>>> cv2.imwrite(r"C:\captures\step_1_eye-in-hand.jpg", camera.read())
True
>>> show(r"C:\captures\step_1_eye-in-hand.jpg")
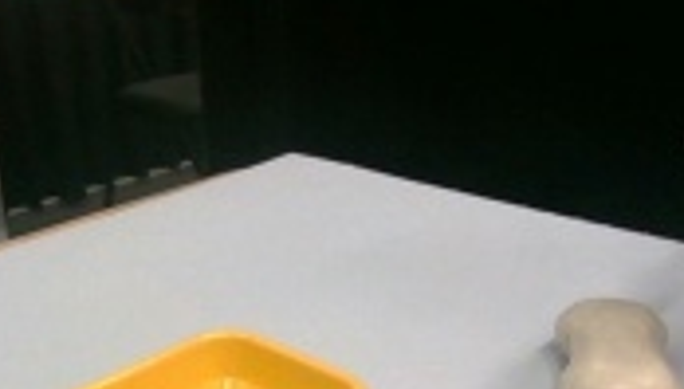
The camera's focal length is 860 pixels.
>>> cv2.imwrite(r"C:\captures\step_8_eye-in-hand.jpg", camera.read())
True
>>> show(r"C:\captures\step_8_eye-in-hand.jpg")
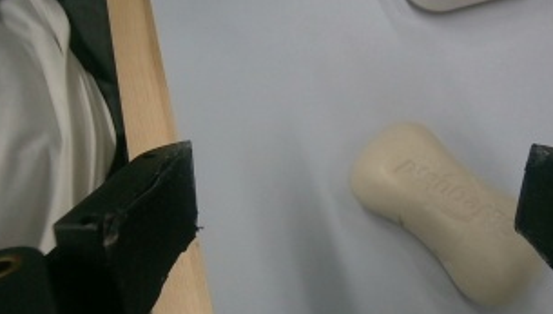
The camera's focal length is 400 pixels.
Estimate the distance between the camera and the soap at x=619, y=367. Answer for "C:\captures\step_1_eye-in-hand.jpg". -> roughly 35.8 cm
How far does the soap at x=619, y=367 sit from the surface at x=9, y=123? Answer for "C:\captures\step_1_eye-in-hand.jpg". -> roughly 195.2 cm
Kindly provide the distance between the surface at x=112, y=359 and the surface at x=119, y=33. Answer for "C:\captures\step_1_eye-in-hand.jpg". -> roughly 183.7 cm
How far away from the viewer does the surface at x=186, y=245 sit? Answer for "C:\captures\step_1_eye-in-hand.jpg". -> roughly 57.2 cm
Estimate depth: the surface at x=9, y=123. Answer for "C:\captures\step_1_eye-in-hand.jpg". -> roughly 205.9 cm
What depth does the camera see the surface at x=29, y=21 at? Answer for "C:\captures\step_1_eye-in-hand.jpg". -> roughly 203.3 cm
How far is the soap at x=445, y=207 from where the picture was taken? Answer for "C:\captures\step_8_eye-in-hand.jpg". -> roughly 16.4 cm
